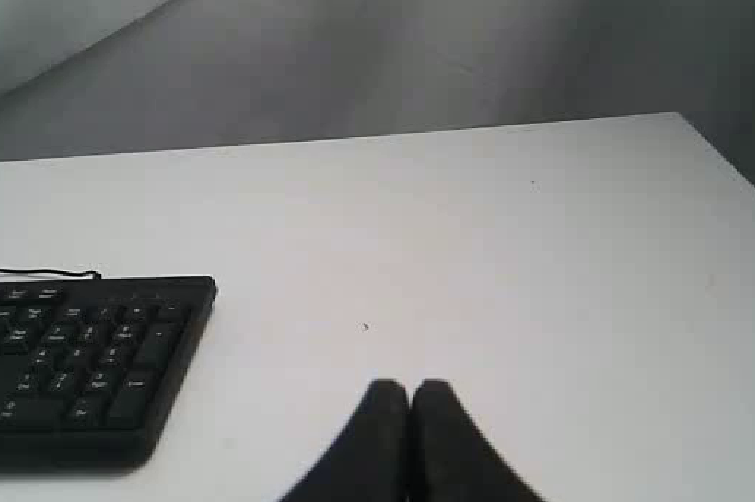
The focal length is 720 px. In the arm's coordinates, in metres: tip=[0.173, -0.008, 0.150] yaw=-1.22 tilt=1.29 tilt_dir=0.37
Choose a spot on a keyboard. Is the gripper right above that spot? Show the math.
Keyboard: at (59, 374)
Spot straight below the gripper: below the image
Gap right in the image ≈ -0.189 m
Gap up in the image ≈ 0.196 m
Image right, in the arm's axes = (cos(yaw), sin(yaw)) = (cos(-1.22), sin(-1.22)) = (0.344, -0.939)
Image up, in the arm's axes = (-sin(yaw), cos(yaw)) = (0.939, 0.344)
Move = gap right · image right + gap up · image up = -0.189 · (0.344, -0.939) + 0.196 · (0.939, 0.344) = (0.119, 0.245) m
Goal = tip + move = (0.173, -0.008) + (0.119, 0.245) = (0.292, 0.237) m
Length of the move = √(0.119² + 0.245²) = 0.272 m
Lined up (within 0.02 m)? 0.272 ≥ 0.02, so no
